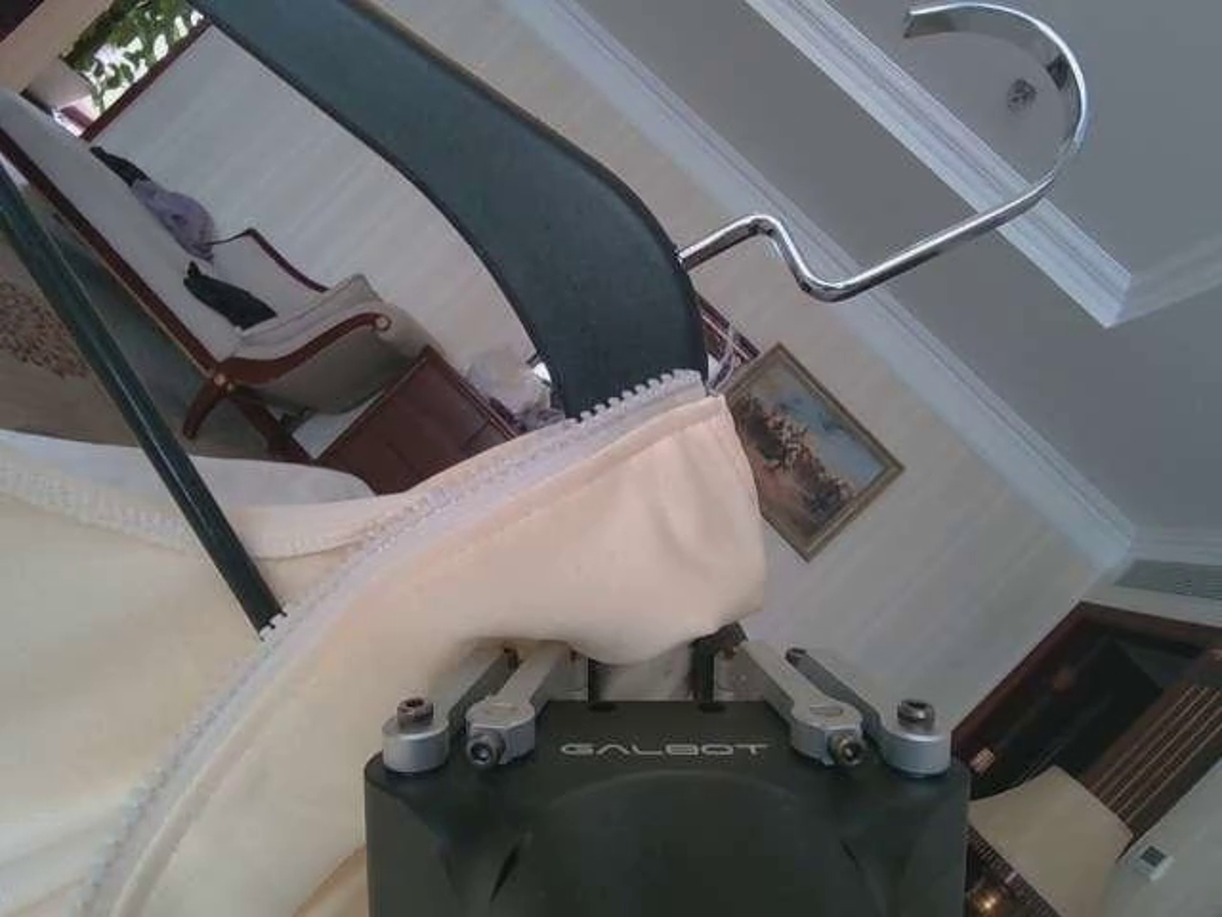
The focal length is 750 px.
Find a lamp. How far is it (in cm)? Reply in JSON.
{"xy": [1045, 826], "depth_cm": 195.6}
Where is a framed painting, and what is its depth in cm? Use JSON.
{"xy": [821, 467], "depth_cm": 343.2}
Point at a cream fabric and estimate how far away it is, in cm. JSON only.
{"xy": [621, 553], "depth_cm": 14.6}
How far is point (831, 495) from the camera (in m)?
3.423
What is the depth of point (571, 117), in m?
3.610
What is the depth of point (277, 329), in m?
2.886
